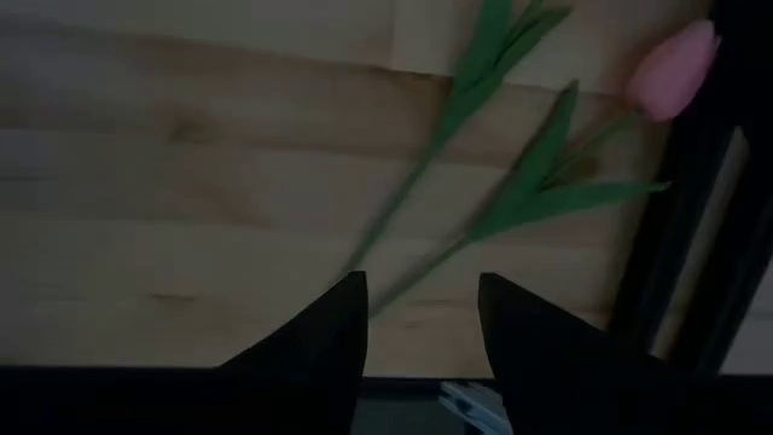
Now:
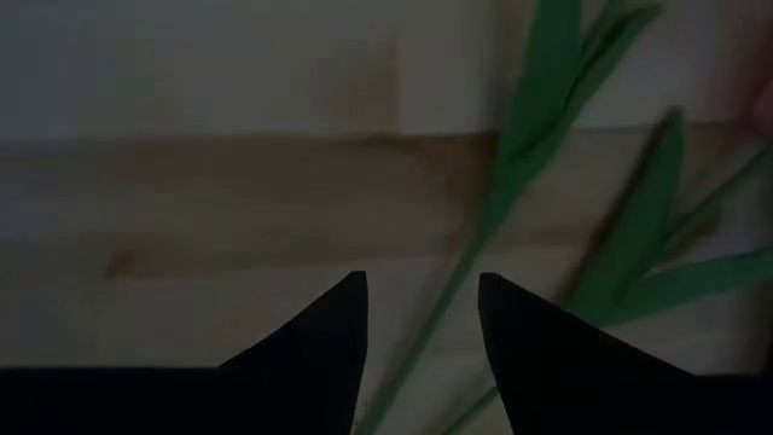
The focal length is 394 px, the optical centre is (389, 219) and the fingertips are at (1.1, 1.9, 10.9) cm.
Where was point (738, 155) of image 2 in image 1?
[612, 120]
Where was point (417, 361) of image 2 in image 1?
[378, 239]
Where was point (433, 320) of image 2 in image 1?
[392, 209]
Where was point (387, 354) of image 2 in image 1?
[362, 228]
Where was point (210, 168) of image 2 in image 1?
[255, 71]
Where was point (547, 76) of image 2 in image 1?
[491, 43]
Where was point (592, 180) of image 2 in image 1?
[515, 123]
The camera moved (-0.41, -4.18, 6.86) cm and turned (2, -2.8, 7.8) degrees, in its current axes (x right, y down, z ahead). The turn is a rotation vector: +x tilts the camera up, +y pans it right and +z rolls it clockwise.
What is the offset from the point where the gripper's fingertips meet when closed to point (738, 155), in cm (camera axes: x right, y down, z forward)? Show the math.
In image 1: (612, 120)
Lens distortion: small
With the camera's turn undone = (612, 120) rotated by (-2, 2.8, -7.8) degrees = (621, 101)
Shift in x = 621 − 738 = -117 px
Pixels from centre = 621 − 389 = 232 px
Depth = (focal length × move right − pixels from centre × move ahead) ÷ shift = (394 × (-0.41) − 232 × 6.86) ÷ (-117) = (-161.54 − 1591.52) ÷ (-117) = -1753.06 ÷ (-117) = 15.0 cm
Right of the camera ≈ 13.5 cm
Down from the camera ≈ -2.5 cm
From the fingertips = (right, down, depth) − fingertips = (13.5, -2.5, 15.0) − (1.1, 1.9, 10.9) = (12.4, -4.4, 4.1) cm
If I closed now, would that point be between the fingertips? no
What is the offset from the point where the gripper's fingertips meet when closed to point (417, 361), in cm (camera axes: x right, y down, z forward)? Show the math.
In image 1: (378, 239)
Lens distortion: small
With the camera's turn undone = (378, 239) rotated by (-2, 2.8, -7.8) degrees = (401, 253)
Shift in y = 253 − 361 = -108 px
Pixels from centre = 253 − 219 = 34 px
Depth = (focal length × move down − pixels from centre × move ahead) ÷ shift = (394 × (-4.18) − 34 × 6.86) ÷ (-108) = (-1646.92 − 233.24) ÷ (-108) = -1880.16 ÷ (-108) = 17.4 cm
Right of the camera = (x − centre x) × depth ÷ focal length = (417 − 389) × 17.4 ÷ 394 = 1.2 cm
Down from the camera = (y − centre y) × depth ÷ focal length = (361 − 219) × 17.4 ÷ 394 = 6.3 cm
From the fingertips = (right, down, depth) − fingertips = (1.2, 6.3, 17.4) − (1.1, 1.9, 10.9) = (0.1, 4.4, 6.5) cm
If I closed now, would that point be between the fingertips? no
